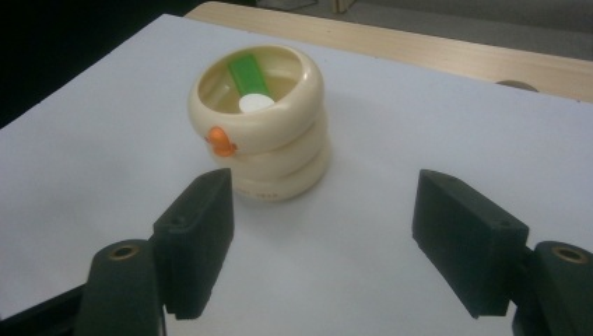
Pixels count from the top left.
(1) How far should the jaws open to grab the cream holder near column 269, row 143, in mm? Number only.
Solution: 96
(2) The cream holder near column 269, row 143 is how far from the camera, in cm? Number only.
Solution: 20.5
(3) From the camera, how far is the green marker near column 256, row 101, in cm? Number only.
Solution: 21.9
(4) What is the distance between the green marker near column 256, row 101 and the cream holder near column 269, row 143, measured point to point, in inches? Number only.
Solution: 1.4
